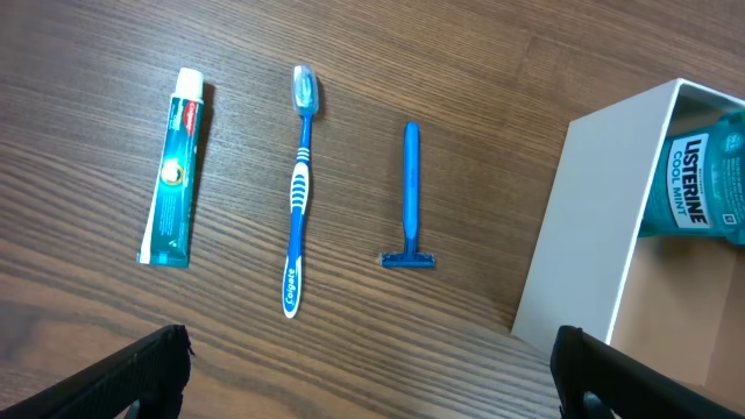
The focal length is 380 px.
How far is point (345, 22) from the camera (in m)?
0.301
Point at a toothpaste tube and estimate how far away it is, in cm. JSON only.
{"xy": [164, 250], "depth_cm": 27.5}
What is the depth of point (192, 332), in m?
0.283
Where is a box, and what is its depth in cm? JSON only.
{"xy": [650, 291], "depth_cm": 32.0}
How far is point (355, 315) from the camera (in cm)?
29.5
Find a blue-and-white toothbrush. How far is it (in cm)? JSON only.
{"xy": [304, 76], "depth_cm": 27.9}
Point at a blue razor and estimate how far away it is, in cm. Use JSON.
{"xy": [410, 260], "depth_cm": 29.3}
